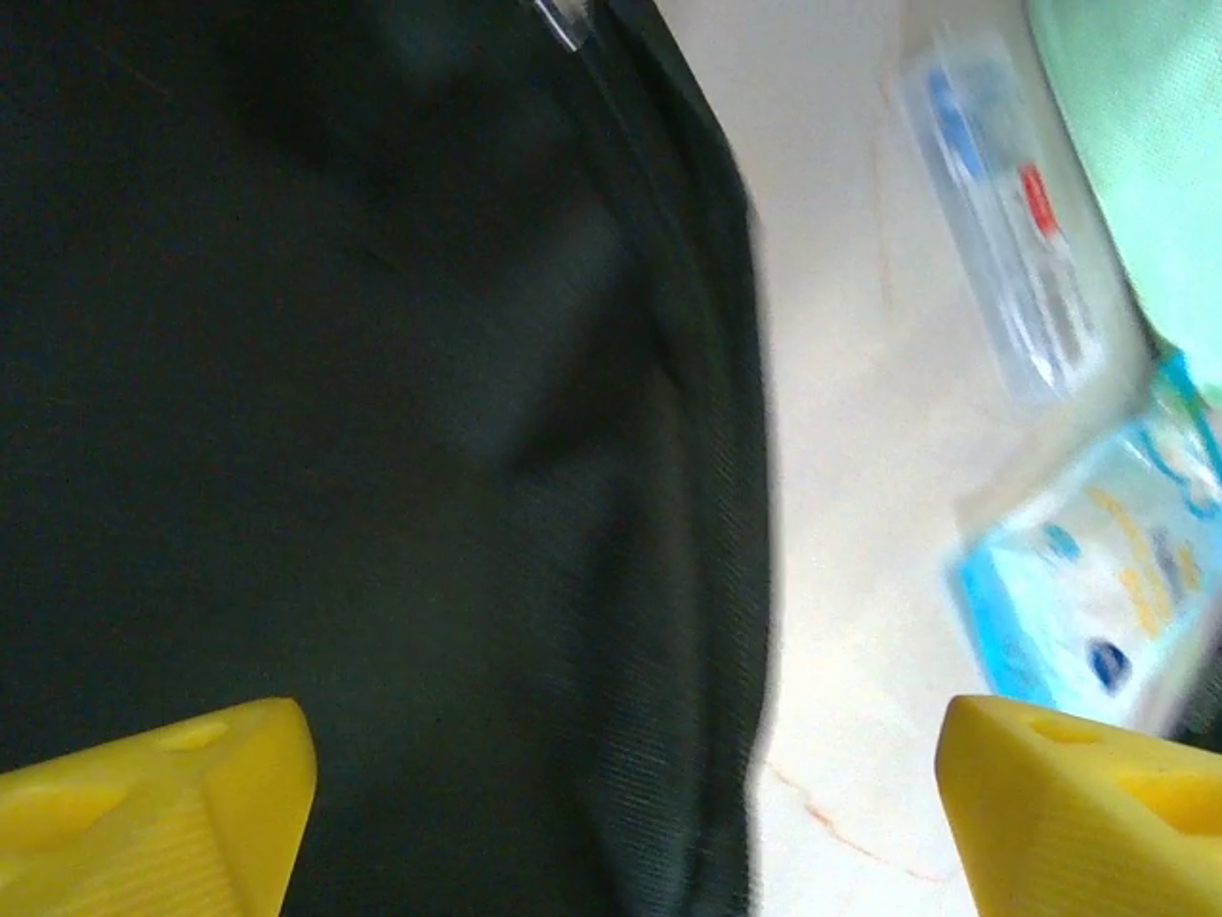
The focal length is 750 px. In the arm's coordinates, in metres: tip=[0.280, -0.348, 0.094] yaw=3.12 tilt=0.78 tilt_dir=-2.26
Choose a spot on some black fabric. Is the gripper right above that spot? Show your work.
Black fabric: pixel (344, 421)
Where the gripper would land: (439, 658)
Offset right in the picture: about -0.021 m
Offset up in the picture: about 0.050 m
Picture right, in the arm's axes = (cos(yaw), sin(yaw)) = (cos(3.12), sin(3.12)) = (-1.000, 0.022)
Picture up, in the arm's axes = (-sin(yaw), cos(yaw)) = (-0.022, -1.000)
Move = offset right * picture right + offset up * picture up = -0.021 * (-1.000, 0.022) + 0.050 * (-0.022, -1.000) = (0.020, -0.050) m
New position = tip + move = (0.280, -0.348) + (0.020, -0.050) = (0.300, -0.398) m
Distance to move = sqrt(0.020^2 + (-0.050)^2) = 0.054 m
Lined up (within 0.02 m)? 0.054 >= 0.02, so no
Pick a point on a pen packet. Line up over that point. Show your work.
Pen packet: pixel (1001, 213)
Where the gripper would land: (439, 658)
Offset right in the picture: about 0.190 m
Offset up in the picture: about 0.136 m
Picture right, in the arm's axes = (cos(yaw), sin(yaw)) = (cos(3.12), sin(3.12)) = (-1.000, 0.022)
Picture up, in the arm's axes = (-sin(yaw), cos(yaw)) = (-0.022, -1.000)
Move = offset right * picture right + offset up * picture up = 0.190 * (-1.000, 0.022) + 0.136 * (-0.022, -1.000) = (-0.193, -0.132) m
New position = tip + move = (0.280, -0.348) + (-0.193, -0.132) = (0.087, -0.480) m
Distance to move = sqrt((-0.193)^2 + (-0.132)^2) = 0.234 m
Lined up to begin with (within 0.02 m)? 0.234 >= 0.02, so no
